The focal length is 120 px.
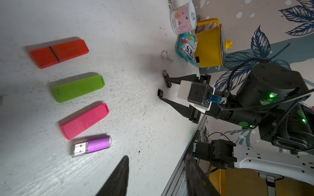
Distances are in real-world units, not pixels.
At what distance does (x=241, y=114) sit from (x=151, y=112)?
0.608 feet

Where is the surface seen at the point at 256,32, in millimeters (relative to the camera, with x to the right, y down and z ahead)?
(446, -275, 511)

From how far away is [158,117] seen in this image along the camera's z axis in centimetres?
29.5

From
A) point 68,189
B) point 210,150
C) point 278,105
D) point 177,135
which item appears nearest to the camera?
point 68,189

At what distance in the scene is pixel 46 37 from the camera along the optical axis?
121mm

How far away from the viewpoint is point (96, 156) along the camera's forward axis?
16.5cm

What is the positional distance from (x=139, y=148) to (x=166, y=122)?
117 millimetres

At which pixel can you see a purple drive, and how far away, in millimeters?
[98,144], 159 millimeters

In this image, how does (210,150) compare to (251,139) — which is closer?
(210,150)

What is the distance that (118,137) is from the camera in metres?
0.196

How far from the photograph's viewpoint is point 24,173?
0.359 ft

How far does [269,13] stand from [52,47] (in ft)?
2.408

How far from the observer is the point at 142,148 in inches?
9.66

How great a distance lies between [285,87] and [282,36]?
1.653 ft

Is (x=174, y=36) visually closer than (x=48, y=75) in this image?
No

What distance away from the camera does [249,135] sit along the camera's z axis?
65.1 cm

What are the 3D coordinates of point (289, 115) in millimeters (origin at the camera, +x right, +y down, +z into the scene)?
(240, 30, 212)

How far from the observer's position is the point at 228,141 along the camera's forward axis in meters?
0.433
